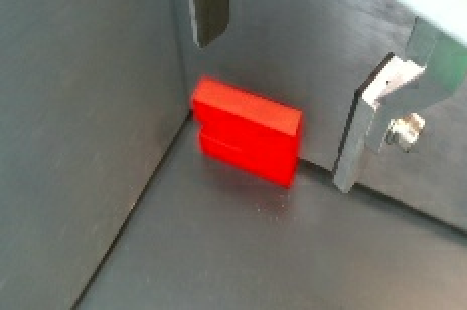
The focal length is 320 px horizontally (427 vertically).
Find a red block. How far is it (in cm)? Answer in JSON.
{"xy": [254, 133], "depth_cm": 29.1}
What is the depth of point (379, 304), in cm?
26.4
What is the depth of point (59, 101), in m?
0.270
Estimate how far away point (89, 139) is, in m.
0.284
